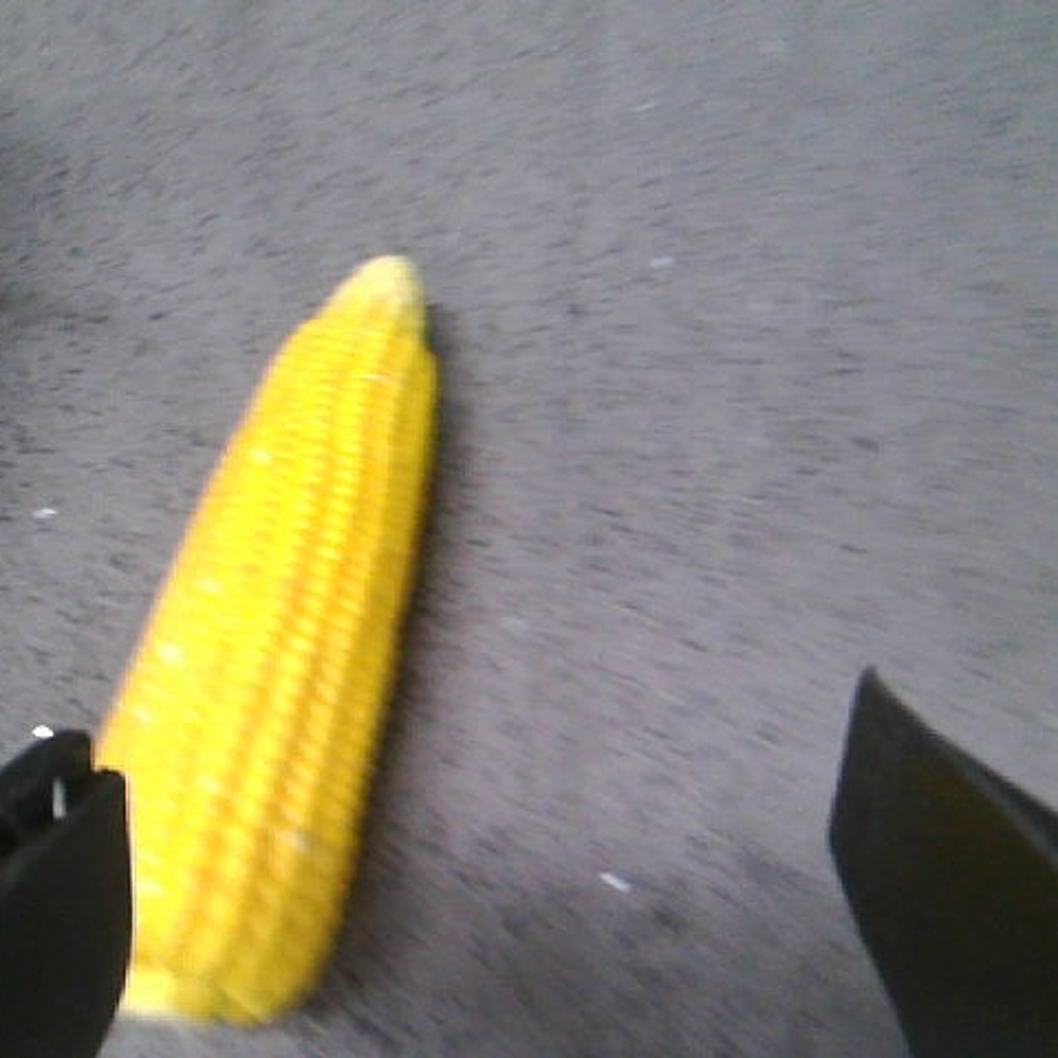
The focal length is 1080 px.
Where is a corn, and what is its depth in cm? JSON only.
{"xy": [243, 726], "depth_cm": 19.7}
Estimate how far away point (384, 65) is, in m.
0.38
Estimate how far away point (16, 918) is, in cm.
9.2
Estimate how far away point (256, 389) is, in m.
0.30
